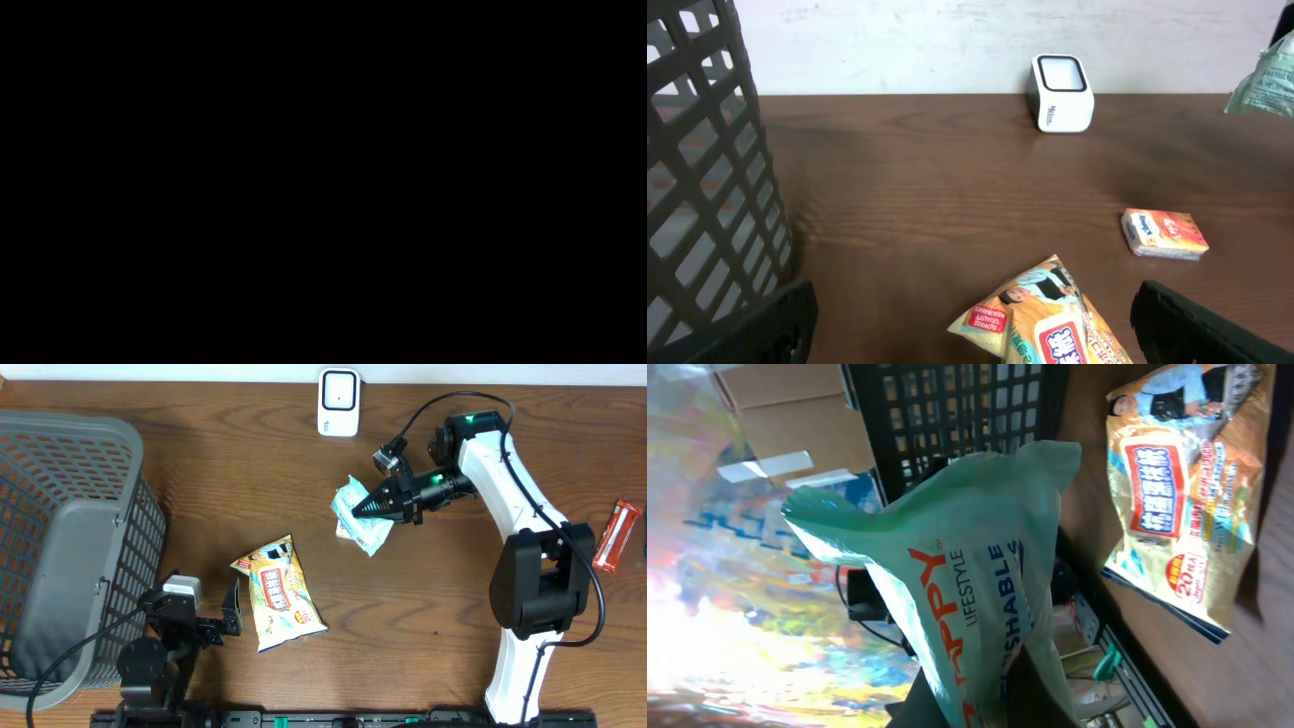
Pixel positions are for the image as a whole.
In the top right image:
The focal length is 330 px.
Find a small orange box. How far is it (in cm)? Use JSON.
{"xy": [1164, 233], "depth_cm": 35.1}
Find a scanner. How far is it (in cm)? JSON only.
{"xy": [1064, 93], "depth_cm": 48.7}
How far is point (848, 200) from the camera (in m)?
0.385
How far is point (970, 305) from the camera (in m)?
0.301
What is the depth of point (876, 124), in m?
0.511
